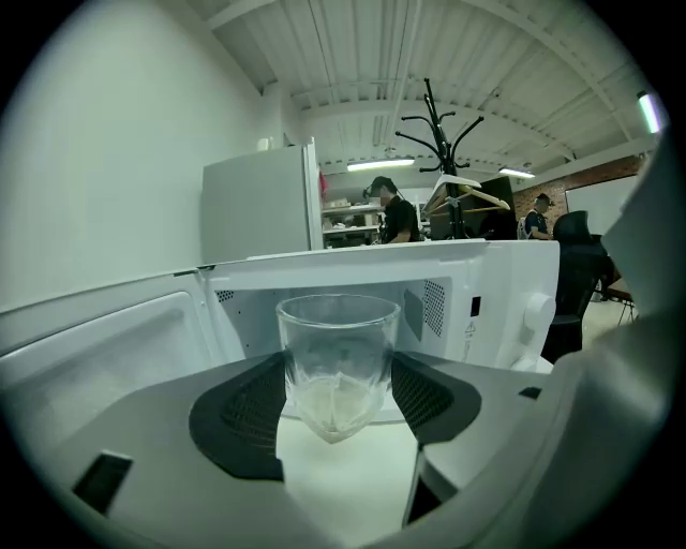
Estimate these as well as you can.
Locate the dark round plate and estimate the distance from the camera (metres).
No dark round plate visible.
Measured from the camera, is pixel <263, 134> farther than pixel <384, 174>?
No.
Locate the cup and estimate the distance from the camera (metres).
<337, 344>, 0.063 m
